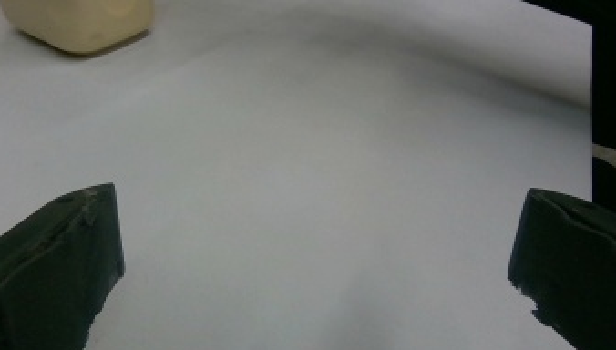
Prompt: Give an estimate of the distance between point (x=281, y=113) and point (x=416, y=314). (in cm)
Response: Approximately 14.5 cm.

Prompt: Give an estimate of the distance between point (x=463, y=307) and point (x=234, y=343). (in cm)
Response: Approximately 10.0 cm.

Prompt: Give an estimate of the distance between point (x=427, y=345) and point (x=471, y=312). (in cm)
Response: Approximately 2.9 cm.

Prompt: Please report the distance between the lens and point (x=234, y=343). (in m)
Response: Approximately 0.141 m.

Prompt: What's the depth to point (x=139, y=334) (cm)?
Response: Approximately 13.6 cm.

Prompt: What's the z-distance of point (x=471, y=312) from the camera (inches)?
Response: Approximately 6.8 in.

